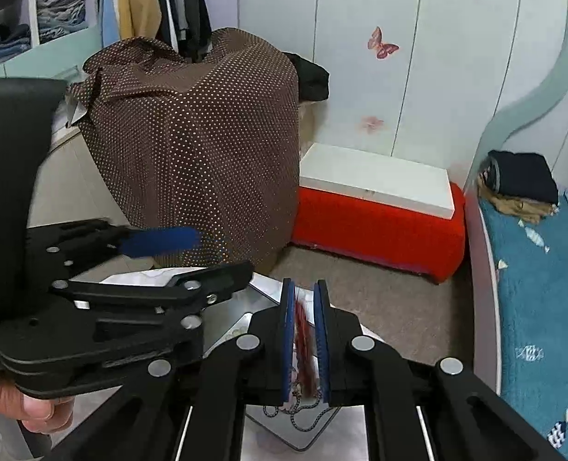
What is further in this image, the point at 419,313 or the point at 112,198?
the point at 419,313

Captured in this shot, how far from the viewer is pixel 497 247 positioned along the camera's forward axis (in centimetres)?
73.3

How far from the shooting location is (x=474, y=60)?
0.769 metres

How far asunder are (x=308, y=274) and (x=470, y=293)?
0.752m

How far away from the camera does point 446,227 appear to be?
0.928 meters

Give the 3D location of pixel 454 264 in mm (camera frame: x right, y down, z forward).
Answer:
(693, 146, 1014)

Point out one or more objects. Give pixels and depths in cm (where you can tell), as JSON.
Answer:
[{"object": "dark red bead bracelet", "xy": [303, 332]}, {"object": "tin", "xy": [303, 443], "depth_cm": 20.7}]

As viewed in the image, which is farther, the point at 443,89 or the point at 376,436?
the point at 443,89

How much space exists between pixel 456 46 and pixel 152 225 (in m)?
1.275

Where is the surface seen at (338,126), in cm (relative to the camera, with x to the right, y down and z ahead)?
(24.0, -46.4, 120.3)

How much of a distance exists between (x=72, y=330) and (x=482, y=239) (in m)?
1.062

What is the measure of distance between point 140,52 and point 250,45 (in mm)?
386

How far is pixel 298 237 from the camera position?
122.7 cm

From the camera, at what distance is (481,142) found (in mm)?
956

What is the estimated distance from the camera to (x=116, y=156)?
0.725 meters

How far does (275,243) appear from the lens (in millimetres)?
1023

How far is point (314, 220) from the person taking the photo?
3.713 ft

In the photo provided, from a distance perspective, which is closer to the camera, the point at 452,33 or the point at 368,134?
the point at 452,33
